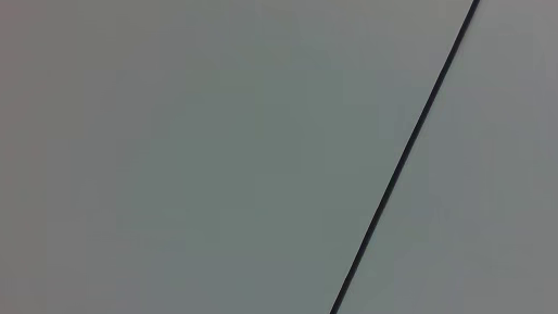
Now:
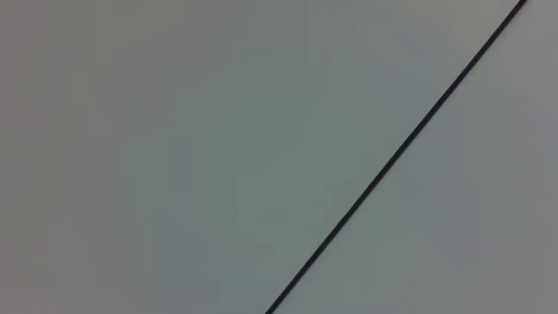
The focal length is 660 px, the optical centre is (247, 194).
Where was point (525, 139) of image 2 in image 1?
[508, 153]
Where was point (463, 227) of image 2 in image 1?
[469, 258]
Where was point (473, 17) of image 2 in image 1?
[424, 46]
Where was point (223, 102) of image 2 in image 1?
[197, 192]
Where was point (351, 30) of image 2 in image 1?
[306, 89]
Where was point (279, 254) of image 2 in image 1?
out of view
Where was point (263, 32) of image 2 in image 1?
[220, 112]
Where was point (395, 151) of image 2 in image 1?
[381, 198]
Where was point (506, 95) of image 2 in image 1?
[477, 114]
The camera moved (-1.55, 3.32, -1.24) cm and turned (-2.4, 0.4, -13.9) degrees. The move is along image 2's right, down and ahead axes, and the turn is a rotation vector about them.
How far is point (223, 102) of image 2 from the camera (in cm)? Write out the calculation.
In image 1: (197, 192)
Lens distortion: small
With the camera's turn undone = (197, 192) rotated by (2.4, -0.4, 13.9) degrees = (198, 152)
Disparity in y = 152 − 102 = 50 px
Pixels from centre = 152 − 194 = -42 px
Depth = (focal length × move down − pixels from centre × move ahead) ÷ disparity = (660 × 3.32 − (-42) × (-1.24)) ÷ 50 = (2191.2 − 52.08) ÷ 50 = 2139.12 ÷ 50 = 42.8 cm
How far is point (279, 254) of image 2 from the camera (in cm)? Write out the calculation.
In image 1: out of view, so can't triangulate
Depth ≈ 42.8 cm
